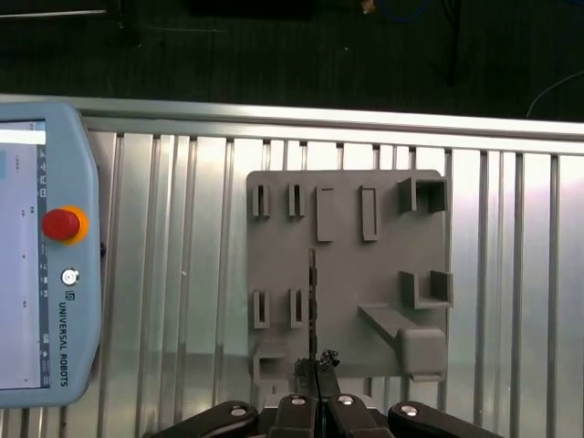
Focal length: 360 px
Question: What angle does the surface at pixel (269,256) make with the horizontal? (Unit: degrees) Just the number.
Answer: 1

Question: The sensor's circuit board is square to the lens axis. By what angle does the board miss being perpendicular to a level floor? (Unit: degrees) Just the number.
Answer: 86

